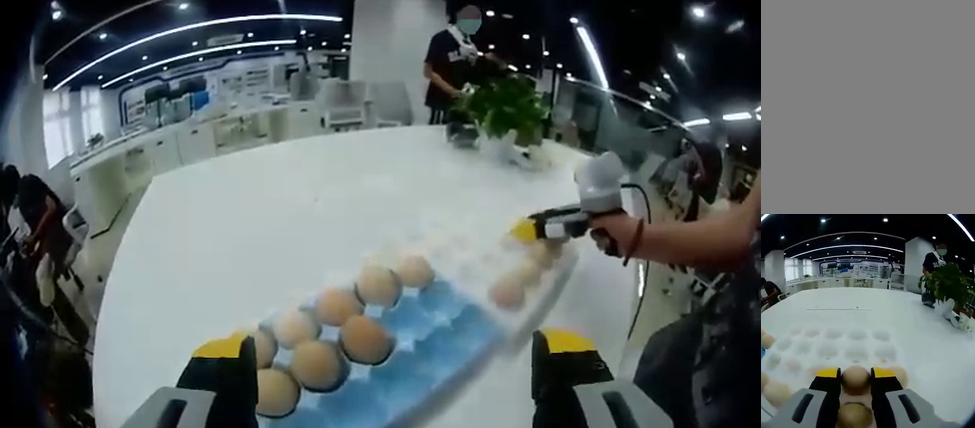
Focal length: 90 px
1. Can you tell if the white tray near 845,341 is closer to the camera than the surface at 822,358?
no
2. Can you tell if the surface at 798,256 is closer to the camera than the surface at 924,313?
no
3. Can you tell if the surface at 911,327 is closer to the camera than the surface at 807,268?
yes
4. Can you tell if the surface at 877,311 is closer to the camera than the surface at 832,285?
yes
